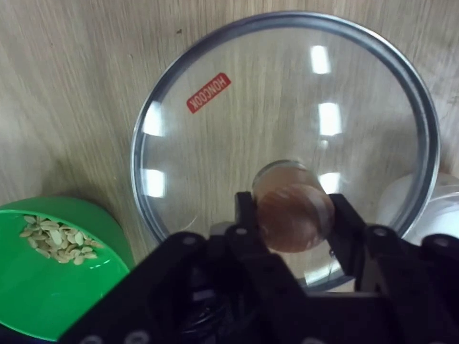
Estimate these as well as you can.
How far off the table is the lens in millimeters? 251
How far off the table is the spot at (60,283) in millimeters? 26
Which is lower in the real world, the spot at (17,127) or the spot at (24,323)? spot at (17,127)
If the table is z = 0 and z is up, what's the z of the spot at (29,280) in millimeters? 31
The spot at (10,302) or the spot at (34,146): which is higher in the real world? spot at (10,302)
